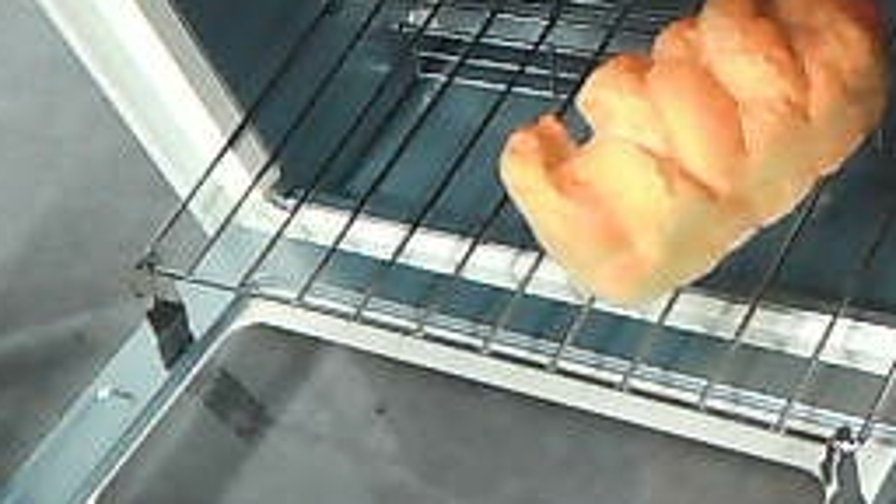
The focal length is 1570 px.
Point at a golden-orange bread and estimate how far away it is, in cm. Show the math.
Position in the image: (754, 92)
Edges: (546, 249), (873, 3)
Apparent size = sqrt((873 - 546)**2 + (249 - 3)**2) = 409 px
Physical size ~ 10.5 cm
Depth = focal length * physical size / apparent size = 1570 * 10.5 / 409 = 40.3 cm
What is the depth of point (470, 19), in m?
0.583
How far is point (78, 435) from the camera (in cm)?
52.6
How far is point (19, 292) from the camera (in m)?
0.643
